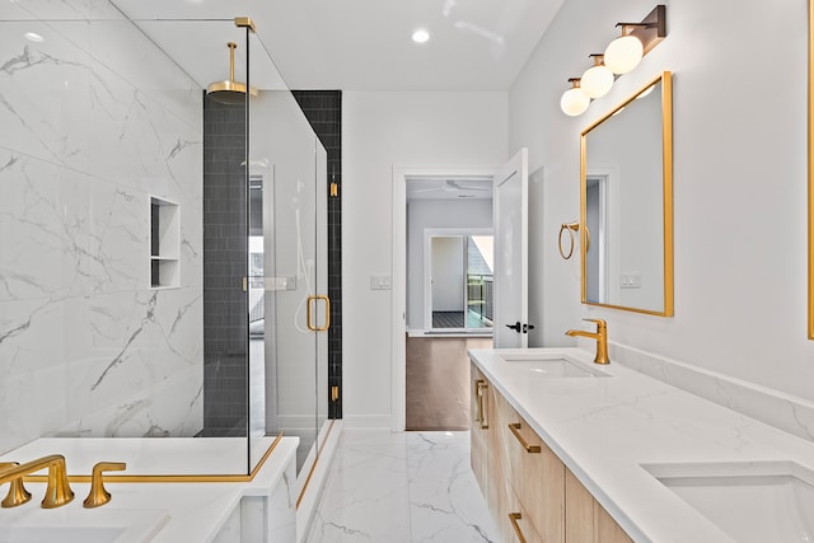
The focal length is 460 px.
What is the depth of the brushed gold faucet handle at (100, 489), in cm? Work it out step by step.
Opposite edges: (111, 461), (98, 507)
Physical span ≈ 13.1 cm
Apparent span = √((111 − 98)² + (507 − 461)²) = 48 px
Depth = focal length × physical span / apparent span = 460 × 13.1 / 48 = 125.5 cm
